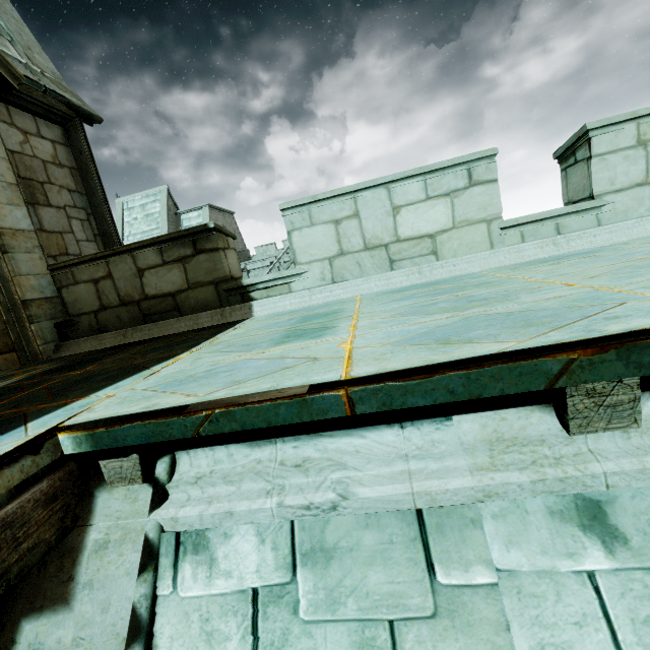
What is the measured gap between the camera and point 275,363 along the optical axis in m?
1.63

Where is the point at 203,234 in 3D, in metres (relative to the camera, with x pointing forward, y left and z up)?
(4.19, 1.57, 1.17)

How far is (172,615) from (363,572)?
2.43ft

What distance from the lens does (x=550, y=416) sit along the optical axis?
1228mm

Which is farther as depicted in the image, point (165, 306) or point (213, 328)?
point (165, 306)

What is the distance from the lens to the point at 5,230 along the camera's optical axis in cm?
435

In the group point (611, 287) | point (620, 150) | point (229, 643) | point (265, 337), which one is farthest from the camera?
point (620, 150)

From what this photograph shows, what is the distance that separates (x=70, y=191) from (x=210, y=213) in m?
27.6

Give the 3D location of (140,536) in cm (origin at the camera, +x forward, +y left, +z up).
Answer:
(132, 75, -86)

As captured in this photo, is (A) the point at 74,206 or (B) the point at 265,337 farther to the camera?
(A) the point at 74,206

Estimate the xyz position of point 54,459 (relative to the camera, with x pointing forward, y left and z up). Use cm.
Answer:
(137, 114, -57)

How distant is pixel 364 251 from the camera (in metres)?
3.99

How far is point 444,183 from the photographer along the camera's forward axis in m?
3.72

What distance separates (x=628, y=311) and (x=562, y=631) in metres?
1.10

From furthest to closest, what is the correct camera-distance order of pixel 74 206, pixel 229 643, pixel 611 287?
pixel 74 206
pixel 611 287
pixel 229 643

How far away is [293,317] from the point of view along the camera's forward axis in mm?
3205

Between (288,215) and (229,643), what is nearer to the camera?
(229,643)

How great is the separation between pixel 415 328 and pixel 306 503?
0.97 metres

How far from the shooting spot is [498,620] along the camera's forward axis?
101 centimetres

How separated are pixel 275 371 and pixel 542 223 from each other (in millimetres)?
3737

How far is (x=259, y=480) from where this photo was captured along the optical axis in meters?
1.34

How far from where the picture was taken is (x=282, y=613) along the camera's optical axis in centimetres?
114

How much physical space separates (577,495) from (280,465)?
1059 millimetres
